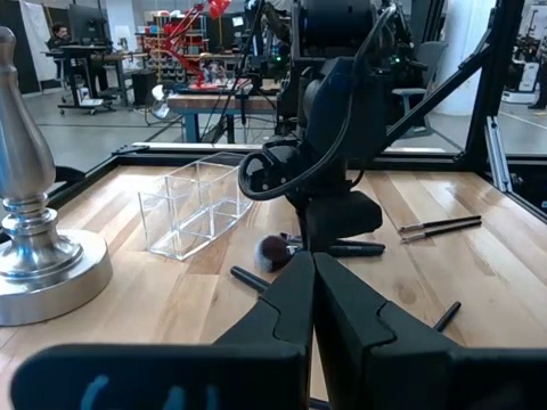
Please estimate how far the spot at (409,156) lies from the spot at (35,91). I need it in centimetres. 464.8
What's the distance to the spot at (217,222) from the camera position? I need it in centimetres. 49.0
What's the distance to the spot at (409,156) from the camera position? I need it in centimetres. 74.4
